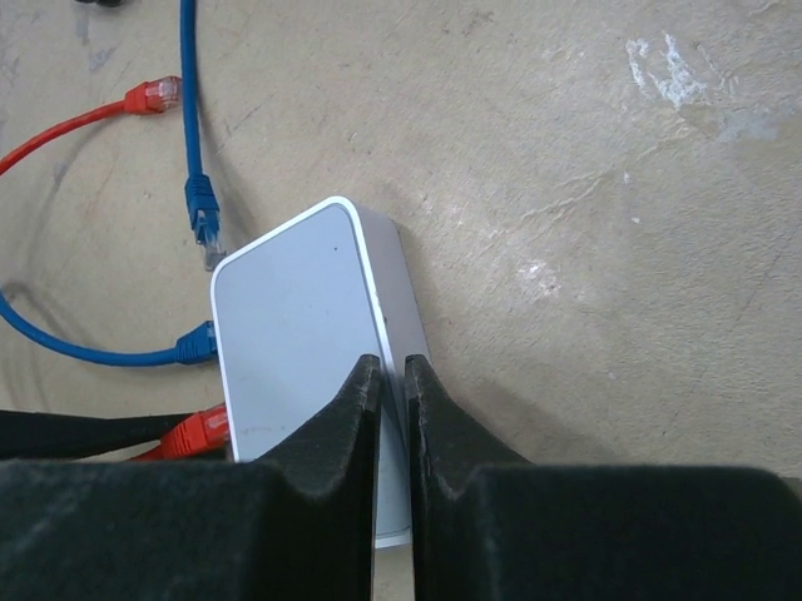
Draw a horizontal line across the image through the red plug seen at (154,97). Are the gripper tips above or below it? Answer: The gripper tips appear below the red plug seen at (154,97) in the image.
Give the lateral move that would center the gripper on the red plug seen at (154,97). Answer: Probably 11.5 centimetres left.
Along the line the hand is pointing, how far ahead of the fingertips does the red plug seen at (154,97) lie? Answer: Still 16.9 centimetres.
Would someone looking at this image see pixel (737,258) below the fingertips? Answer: No.
